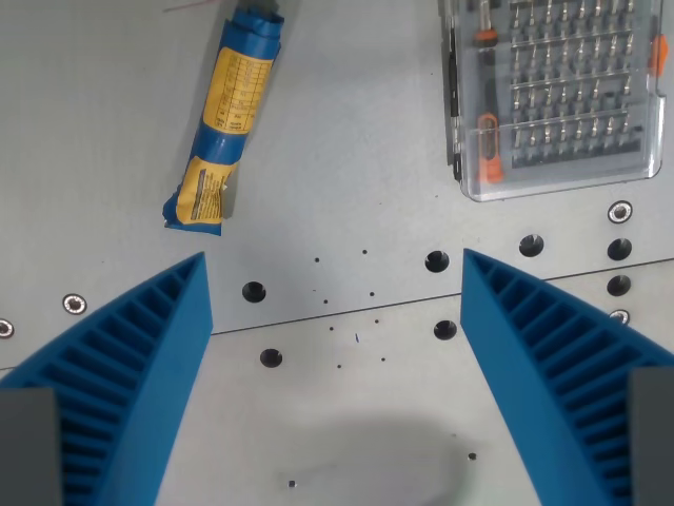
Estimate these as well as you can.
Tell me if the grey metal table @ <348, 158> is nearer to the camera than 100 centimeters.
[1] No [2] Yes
[2]
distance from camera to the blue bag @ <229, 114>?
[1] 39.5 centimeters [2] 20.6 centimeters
[1]
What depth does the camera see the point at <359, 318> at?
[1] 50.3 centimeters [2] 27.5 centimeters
[1]
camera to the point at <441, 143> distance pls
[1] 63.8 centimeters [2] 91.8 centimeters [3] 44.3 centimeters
[3]
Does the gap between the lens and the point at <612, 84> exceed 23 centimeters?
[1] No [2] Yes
[2]
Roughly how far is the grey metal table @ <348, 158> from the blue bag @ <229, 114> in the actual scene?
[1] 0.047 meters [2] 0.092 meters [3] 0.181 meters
[2]
